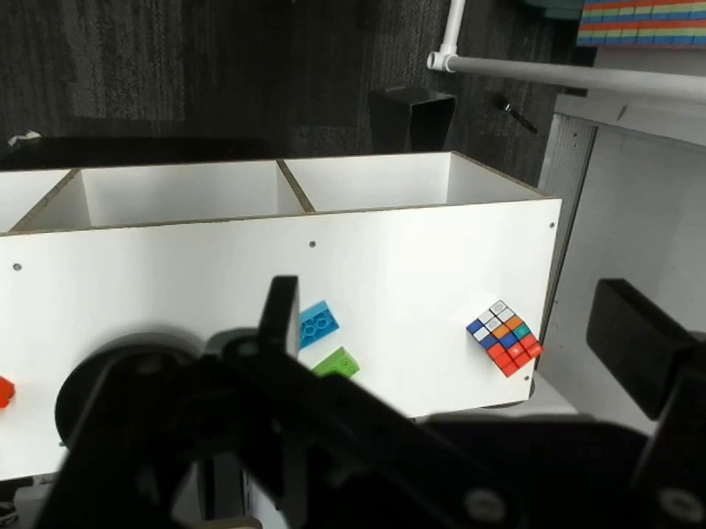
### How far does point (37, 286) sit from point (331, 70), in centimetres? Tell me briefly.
106.4 cm

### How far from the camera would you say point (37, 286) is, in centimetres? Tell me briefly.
About 54.6 cm.

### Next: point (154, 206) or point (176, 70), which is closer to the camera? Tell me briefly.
Point (154, 206).

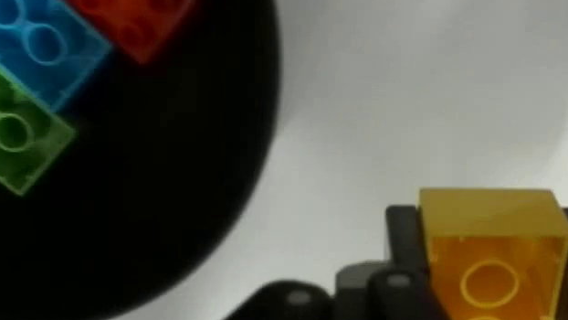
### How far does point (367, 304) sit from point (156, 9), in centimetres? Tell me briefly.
13.5 cm

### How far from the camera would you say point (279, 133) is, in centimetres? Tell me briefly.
About 25.4 cm.

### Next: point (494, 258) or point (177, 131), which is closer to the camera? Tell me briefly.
Point (494, 258).

